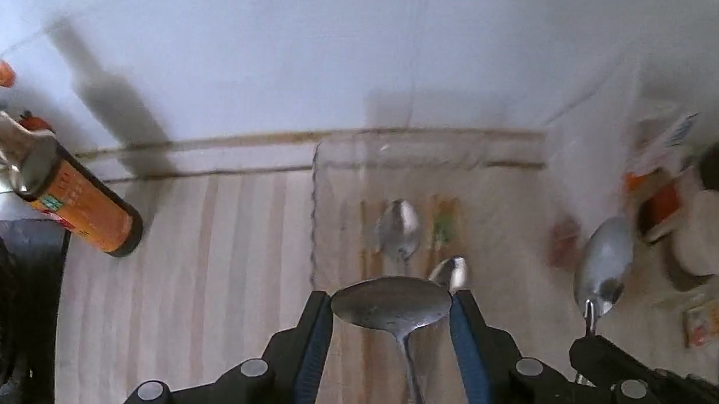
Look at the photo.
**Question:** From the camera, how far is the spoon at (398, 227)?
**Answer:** 351 millimetres

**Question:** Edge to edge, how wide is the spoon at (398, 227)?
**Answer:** 46 millimetres

